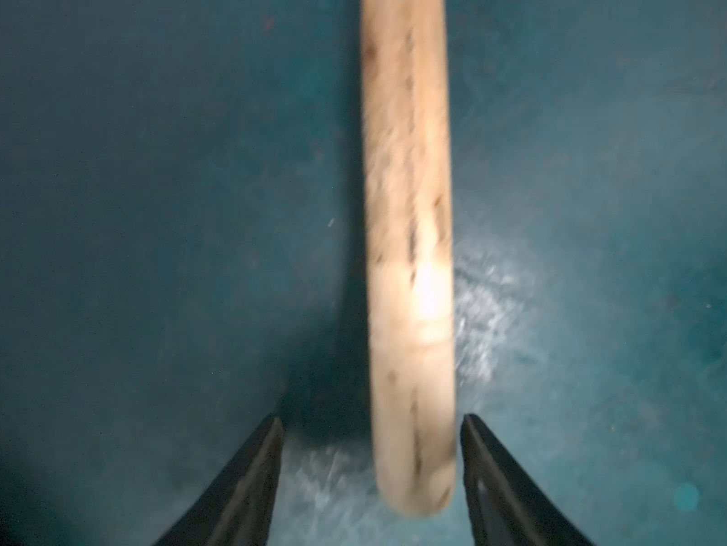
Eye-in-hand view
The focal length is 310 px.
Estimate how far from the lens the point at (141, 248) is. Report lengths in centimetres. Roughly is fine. 9 centimetres
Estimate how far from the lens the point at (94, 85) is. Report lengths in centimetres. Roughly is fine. 8 centimetres
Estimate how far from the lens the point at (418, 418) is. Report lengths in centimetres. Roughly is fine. 8 centimetres
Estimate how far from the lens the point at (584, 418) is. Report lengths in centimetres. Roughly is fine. 10 centimetres
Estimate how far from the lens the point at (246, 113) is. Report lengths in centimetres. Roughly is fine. 8 centimetres
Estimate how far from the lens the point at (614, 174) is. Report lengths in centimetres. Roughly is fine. 9 centimetres
